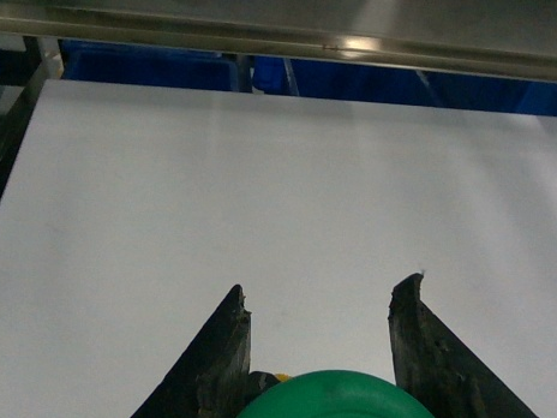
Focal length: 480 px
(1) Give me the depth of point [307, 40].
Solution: 475 millimeters
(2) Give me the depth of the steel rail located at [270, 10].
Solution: 444 millimeters
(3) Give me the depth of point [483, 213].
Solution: 506 millimeters
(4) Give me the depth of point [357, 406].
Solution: 71 millimeters
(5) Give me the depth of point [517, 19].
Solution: 487 millimeters
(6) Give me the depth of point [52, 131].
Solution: 482 millimeters
